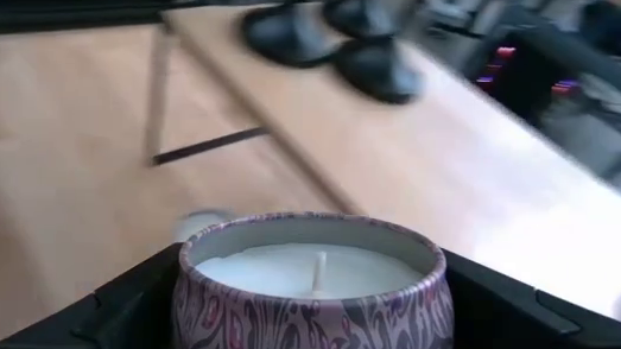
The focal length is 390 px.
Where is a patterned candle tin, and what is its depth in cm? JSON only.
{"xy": [309, 304], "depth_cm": 6.2}
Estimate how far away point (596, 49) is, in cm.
224.4
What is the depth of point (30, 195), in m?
0.308
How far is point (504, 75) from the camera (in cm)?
237.2
